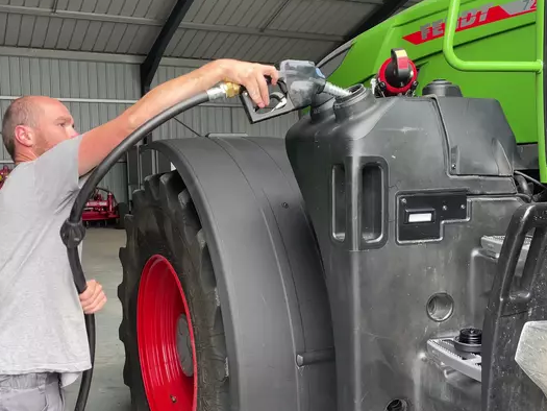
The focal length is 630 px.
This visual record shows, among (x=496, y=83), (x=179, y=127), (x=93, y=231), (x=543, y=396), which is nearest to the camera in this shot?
(x=543, y=396)

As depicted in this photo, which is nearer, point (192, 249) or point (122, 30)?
point (192, 249)

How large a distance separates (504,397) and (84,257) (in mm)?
8617

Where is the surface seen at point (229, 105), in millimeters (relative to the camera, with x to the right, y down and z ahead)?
(-1109, -2527, 16105)

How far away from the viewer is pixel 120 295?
9.46 ft

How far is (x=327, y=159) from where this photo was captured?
159 centimetres

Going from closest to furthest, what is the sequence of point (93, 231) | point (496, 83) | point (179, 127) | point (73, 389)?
point (496, 83) < point (73, 389) < point (93, 231) < point (179, 127)

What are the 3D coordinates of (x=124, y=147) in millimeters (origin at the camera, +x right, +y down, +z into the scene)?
(-406, -158, 1735)

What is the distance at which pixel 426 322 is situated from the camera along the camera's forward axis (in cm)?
159

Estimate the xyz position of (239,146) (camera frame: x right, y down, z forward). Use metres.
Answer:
(-0.12, -0.21, 2.22)

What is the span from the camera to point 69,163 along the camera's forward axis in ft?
5.99

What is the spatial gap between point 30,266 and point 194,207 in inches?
21.3

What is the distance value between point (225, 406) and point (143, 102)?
926 millimetres

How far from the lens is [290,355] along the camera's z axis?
70.3 inches

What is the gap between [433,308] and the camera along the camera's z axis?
160 cm

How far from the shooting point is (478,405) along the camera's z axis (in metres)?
1.54

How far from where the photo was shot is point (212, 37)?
1444 centimetres

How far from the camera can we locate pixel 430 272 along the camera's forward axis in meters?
1.57

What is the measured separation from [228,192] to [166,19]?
12.3 meters

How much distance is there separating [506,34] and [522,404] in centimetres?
162

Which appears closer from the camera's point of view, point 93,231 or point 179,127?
point 93,231

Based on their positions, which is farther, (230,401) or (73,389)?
(73,389)

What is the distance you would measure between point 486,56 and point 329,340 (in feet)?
4.59
